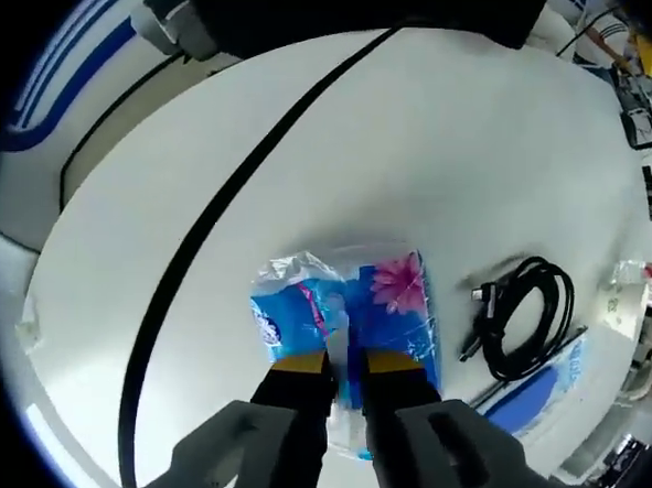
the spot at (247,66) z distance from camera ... 136 millimetres
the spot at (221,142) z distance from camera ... 139 millimetres
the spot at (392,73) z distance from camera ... 135 millimetres
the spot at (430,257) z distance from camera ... 141 millimetres
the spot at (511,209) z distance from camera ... 139 millimetres
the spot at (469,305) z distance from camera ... 142 millimetres
